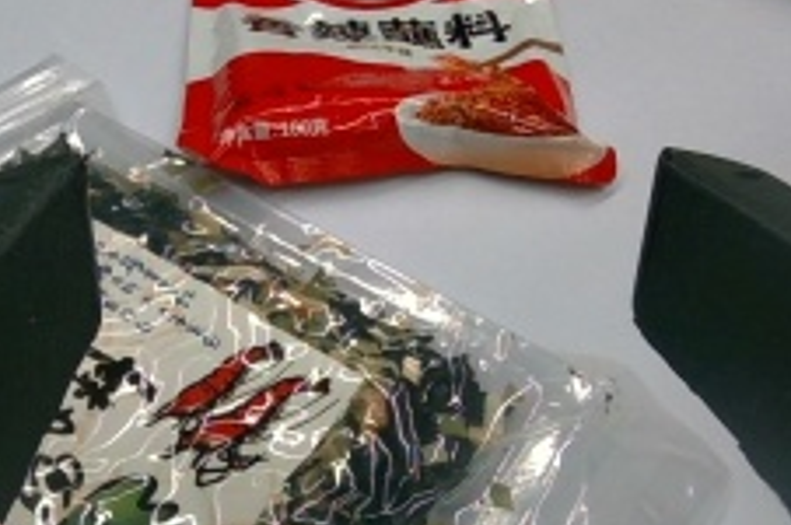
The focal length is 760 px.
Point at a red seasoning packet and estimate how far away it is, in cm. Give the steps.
Pixel: (376, 50)
Edges: (194, 14), (551, 14)
Size in the image = 551 − 194 = 357 px
Real size ≈ 15.4 cm
Distance = focal length × real size / size in the image = 760 × 15.4 / 357 = 32.8 cm
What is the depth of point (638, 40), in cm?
32.9
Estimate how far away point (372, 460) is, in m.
0.181
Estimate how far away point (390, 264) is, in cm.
23.6
